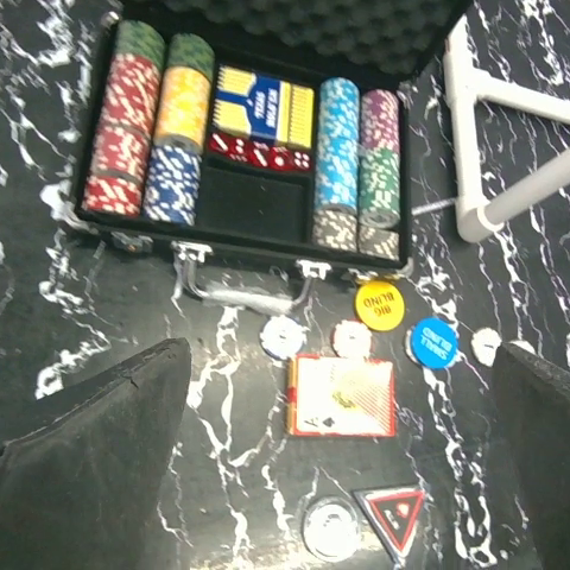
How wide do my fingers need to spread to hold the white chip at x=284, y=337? Approximately 3.7 cm.
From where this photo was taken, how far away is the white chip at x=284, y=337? Its depth is about 45.4 cm.
